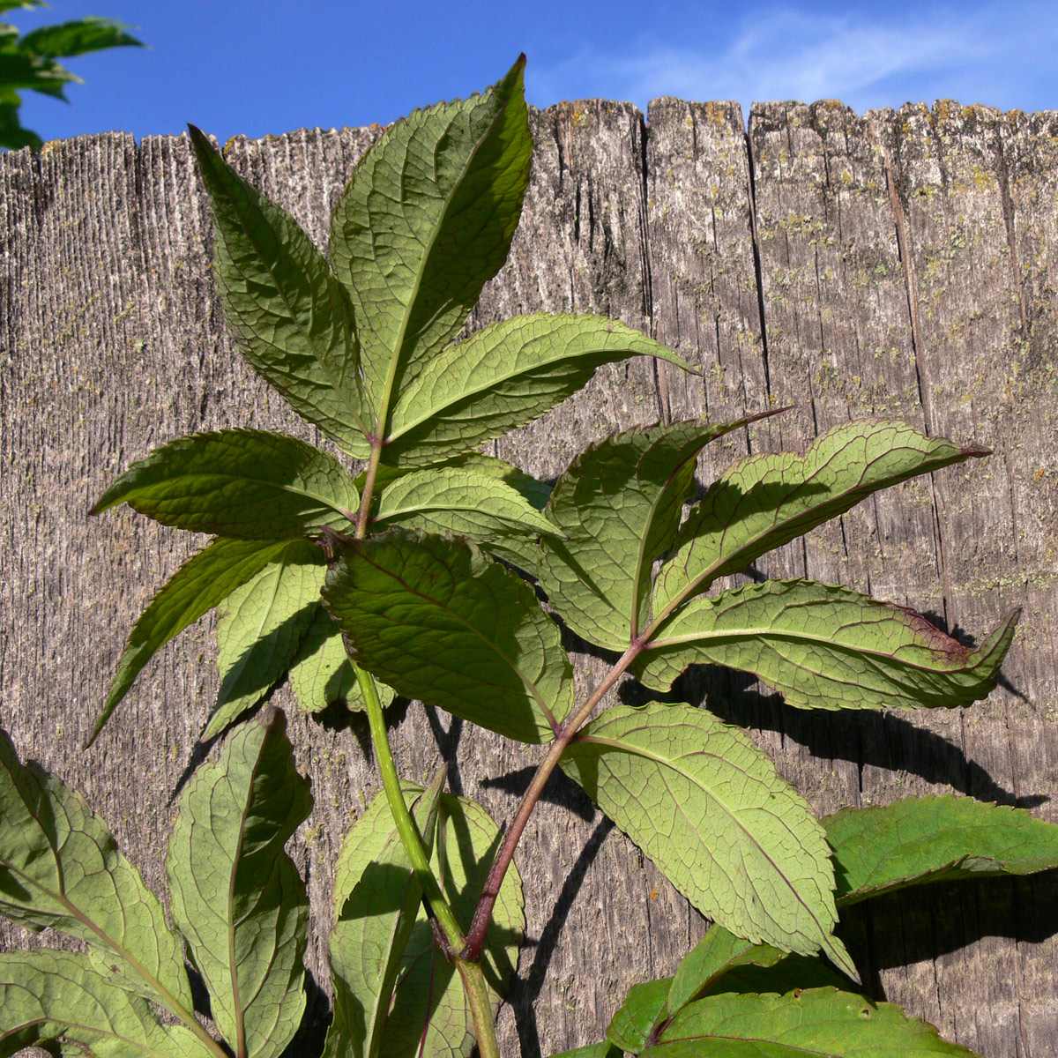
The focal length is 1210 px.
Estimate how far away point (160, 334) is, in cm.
40.2
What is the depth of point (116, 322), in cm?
40.4
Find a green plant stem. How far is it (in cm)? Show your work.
Pixel: (529, 804)
Endpoints: (459, 957), (637, 639)
Span in pixels = √((637 - 459)² + (957 - 639)²) = 364 px
Real span ≈ 9.0 cm
Depth = focal length × real span / span in pixels = 1210 × 9.0 / 364 = 29.9 cm
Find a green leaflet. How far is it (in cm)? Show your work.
Pixel: (827, 646)
Endpoints: (662, 630), (999, 666)
Span in pixels = √((999 - 662)² + (666 - 630)²) = 339 px
Real span ≈ 8.5 cm
Depth = focal length × real span / span in pixels = 1210 × 8.5 / 339 = 30.3 cm
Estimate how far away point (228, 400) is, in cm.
39.6
